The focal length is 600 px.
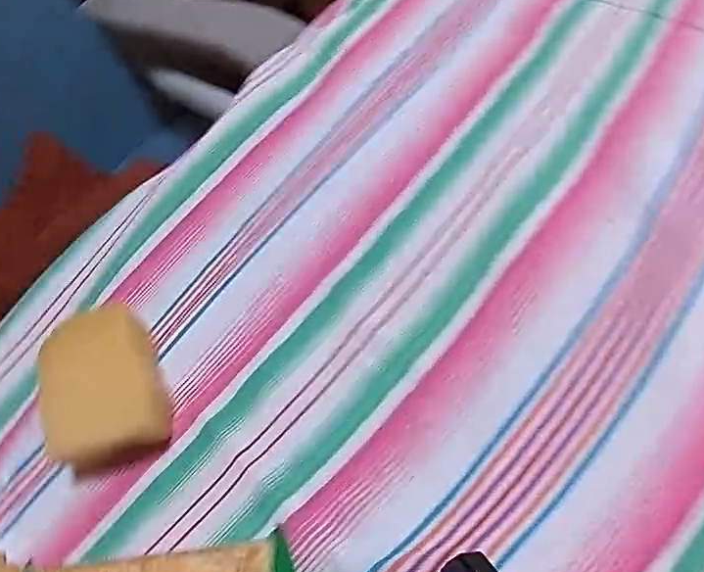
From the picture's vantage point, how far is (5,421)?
297 mm

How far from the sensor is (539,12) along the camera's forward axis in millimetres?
331

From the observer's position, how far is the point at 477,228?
25.9 centimetres

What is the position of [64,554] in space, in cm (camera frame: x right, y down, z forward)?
(-12.9, 12.4, 23.6)

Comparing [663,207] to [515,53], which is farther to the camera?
[515,53]

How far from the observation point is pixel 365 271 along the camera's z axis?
267 mm

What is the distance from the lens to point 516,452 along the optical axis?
19.7cm

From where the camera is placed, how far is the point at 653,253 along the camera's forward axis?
220mm

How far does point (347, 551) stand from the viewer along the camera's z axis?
197mm

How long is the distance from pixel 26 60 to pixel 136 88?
0.165m

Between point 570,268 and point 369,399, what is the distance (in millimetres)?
95

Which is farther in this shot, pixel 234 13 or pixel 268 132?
pixel 234 13

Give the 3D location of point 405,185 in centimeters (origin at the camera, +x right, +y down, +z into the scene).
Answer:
(2.7, -4.8, 28.8)

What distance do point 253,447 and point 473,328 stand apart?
0.100 m

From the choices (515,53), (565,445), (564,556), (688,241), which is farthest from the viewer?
(515,53)

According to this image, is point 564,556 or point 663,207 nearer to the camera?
point 564,556

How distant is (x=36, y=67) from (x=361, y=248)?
26.81 inches

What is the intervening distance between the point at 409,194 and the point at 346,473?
0.134m

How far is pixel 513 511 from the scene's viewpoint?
0.185 m

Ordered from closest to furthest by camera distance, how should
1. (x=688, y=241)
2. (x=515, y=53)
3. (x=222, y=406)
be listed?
1. (x=688, y=241)
2. (x=222, y=406)
3. (x=515, y=53)

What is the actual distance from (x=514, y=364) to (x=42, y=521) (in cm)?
22.8

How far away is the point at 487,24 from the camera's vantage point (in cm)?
34.0

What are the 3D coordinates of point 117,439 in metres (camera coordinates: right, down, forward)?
(-0.096, 0.063, 0.230)
